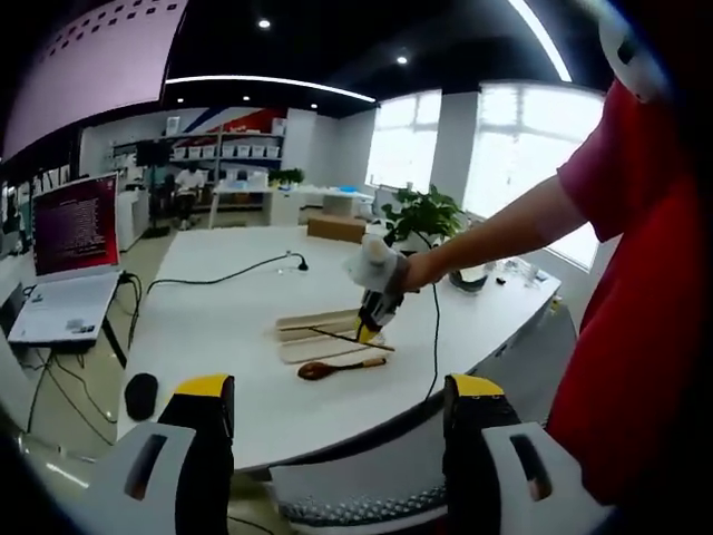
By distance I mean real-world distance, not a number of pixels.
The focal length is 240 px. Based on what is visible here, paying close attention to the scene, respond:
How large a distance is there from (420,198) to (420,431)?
108.0 cm

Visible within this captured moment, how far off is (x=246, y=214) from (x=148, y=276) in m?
2.82

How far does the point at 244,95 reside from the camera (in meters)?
4.26

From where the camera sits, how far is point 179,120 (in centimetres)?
381.2

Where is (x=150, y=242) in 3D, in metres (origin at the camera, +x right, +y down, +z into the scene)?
(-3.107, -0.428, 2.734)

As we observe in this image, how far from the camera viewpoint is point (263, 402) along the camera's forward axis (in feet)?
1.09

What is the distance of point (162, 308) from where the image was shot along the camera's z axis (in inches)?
18.84

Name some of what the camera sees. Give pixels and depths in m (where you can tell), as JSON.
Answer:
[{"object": "case", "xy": [319, 331], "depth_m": 0.523}, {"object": "open laptop", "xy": [71, 258]}, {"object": "red sleeve", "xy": [625, 180]}]

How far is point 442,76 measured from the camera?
2.41m

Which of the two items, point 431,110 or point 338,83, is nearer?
point 431,110

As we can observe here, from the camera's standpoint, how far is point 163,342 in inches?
15.01

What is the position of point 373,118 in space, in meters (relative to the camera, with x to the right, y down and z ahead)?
(0.534, -3.196, 4.262)

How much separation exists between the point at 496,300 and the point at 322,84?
461.4 centimetres

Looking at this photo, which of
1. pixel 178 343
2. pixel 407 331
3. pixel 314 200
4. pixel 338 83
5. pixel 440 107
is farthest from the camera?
pixel 314 200

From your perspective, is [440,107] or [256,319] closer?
[256,319]

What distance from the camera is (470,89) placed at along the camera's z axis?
2161 mm

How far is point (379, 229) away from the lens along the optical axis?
47.15 inches

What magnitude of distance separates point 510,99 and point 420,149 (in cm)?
174.4
